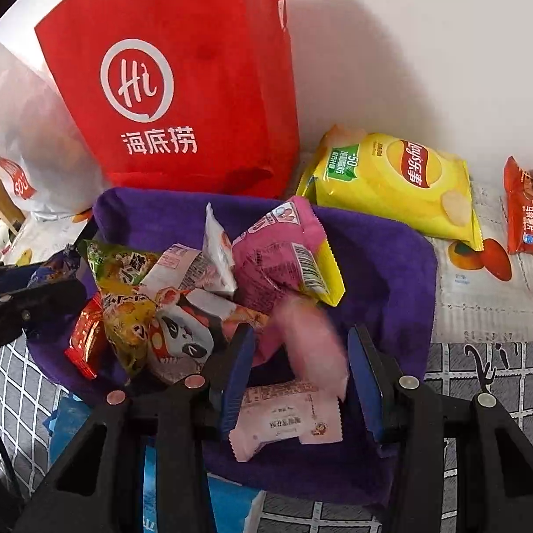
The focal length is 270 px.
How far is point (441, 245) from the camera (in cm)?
24.1
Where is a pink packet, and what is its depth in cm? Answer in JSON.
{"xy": [274, 413], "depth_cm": 14.9}
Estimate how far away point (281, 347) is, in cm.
18.4
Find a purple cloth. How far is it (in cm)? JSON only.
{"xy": [386, 261], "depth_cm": 20.5}
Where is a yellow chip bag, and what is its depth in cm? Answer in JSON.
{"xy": [408, 182], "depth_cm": 22.9}
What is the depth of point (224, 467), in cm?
12.0
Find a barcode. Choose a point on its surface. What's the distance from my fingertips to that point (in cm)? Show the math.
Where the fingertips would meet: pixel (302, 336), depth ≈ 12.9 cm
Barcode: pixel (311, 275), depth ≈ 16.0 cm
Ahead = object depth - fingertip depth = 16.0 - 12.9 = 3.1 cm
Right of the fingertips ≈ 0.5 cm
Down from the fingertips ≈ -2.9 cm
Distance = sqrt(ahead^2 + right^2 + down^2) = sqrt(3.1^2 + 0.5^2 + (-2.9)^2) = 4.3 cm
